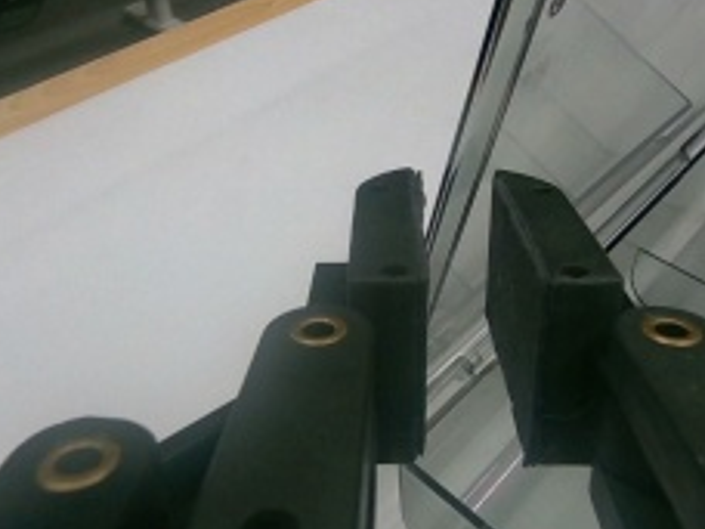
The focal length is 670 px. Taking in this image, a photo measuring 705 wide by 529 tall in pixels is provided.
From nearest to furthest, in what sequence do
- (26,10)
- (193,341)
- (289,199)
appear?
(193,341) < (289,199) < (26,10)

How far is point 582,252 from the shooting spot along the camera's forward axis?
0.080 metres

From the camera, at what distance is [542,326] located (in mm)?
77

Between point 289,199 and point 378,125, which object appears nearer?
point 289,199

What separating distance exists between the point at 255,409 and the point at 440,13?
1.299ft

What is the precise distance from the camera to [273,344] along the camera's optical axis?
0.235 ft

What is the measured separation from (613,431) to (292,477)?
38 mm

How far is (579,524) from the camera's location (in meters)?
0.184

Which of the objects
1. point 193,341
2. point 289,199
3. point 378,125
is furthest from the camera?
point 378,125

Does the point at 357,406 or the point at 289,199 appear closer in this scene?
the point at 357,406

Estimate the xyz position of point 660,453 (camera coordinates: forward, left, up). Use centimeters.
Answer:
(5.9, -2.8, -1.7)

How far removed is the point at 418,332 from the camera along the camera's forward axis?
0.262ft

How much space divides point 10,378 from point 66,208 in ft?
0.283

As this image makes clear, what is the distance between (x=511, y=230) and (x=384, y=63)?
30.0 centimetres

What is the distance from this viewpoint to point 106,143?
0.323 metres

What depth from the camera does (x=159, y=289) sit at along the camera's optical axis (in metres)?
0.257

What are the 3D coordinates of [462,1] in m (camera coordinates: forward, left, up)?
(0.428, -0.072, 0.172)

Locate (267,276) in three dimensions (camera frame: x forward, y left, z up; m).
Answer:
(0.259, 0.032, -0.005)

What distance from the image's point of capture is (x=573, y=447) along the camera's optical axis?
0.080 m

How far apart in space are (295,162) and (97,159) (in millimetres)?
91

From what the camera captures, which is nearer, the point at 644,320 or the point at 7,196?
the point at 644,320

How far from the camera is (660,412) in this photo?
2.36 inches
